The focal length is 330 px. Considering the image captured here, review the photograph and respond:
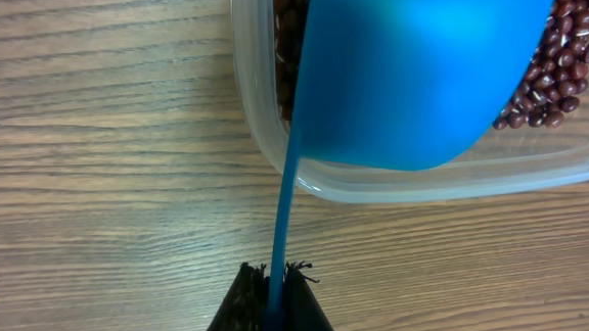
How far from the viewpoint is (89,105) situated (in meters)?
0.158

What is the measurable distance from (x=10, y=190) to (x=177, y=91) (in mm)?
104

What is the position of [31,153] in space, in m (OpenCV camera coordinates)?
(-0.134, -0.006, 0.162)

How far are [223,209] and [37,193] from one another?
0.326 feet

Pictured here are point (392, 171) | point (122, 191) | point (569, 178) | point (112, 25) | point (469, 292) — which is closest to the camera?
point (112, 25)

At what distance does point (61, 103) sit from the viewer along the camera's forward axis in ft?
0.510

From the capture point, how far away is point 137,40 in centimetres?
15.1

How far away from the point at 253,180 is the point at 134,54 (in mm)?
88

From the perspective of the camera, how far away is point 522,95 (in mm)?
176

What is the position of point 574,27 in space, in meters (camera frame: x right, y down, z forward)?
(0.134, -0.067, 0.164)

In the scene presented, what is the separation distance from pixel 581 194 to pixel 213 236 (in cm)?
25.0

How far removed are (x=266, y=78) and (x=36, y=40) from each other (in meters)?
0.106

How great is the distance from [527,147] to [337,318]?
17.0 centimetres

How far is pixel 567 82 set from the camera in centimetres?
17.1

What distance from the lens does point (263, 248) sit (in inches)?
8.20

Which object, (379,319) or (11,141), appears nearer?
(11,141)

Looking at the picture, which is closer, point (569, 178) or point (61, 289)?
point (61, 289)

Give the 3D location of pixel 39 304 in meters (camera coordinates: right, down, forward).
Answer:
(-0.158, 0.086, 0.196)

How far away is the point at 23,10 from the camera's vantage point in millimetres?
138

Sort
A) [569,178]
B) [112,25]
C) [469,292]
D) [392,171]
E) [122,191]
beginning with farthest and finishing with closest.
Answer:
[469,292] → [569,178] → [392,171] → [122,191] → [112,25]

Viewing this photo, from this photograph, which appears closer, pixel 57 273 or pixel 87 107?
pixel 87 107

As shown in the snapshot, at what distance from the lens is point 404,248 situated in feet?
0.746

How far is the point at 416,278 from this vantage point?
0.789 feet
